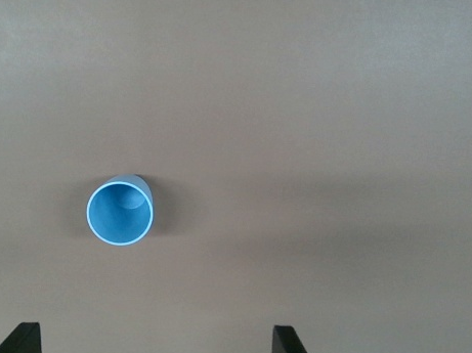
Identify whether the light-blue cup at pixel <119, 209> is left or right of the gripper in the image.
left
Forward distance along the tool axis, fingertips to the light-blue cup at pixel <119, 209> (cm)? Just the number.
39.9
